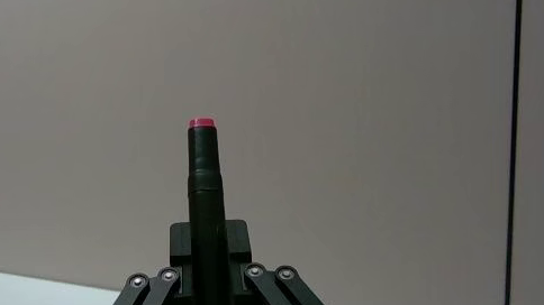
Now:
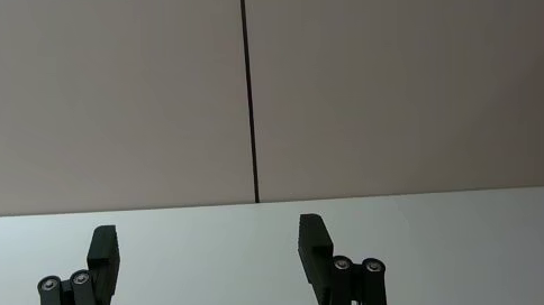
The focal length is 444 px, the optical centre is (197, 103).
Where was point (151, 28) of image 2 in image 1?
[394, 127]
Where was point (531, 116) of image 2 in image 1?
out of view
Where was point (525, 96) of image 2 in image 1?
out of view
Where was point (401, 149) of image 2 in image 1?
out of view
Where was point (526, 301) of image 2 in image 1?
out of view
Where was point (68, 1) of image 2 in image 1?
[306, 93]
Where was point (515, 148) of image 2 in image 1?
out of view
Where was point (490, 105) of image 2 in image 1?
out of view
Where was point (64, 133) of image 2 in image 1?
[276, 227]
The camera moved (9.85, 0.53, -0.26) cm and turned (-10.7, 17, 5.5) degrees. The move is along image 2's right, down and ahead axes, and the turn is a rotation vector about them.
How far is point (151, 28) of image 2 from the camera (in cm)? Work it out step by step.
Same point in image 1: (394, 127)
Lens distortion: small
Without the rotation = (394, 127) rotated by (10.7, -17, -5.5) degrees = (249, 33)
Disparity in x = 249 - 151 = 98 px
Pixels from centre = 249 - 197 = 52 px
Depth = (focal length × move right - pixels from centre × move ahead) / disparity = (444 × 9.85 - 52 × (-0.26)) / 98 = (4373.4 - (-13.52)) / 98 = 4386.92 / 98 = 44.8 cm
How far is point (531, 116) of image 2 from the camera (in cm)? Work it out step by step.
Same point in image 1: out of view, so can't triangulate
Depth by eye ≈ 44.3 cm
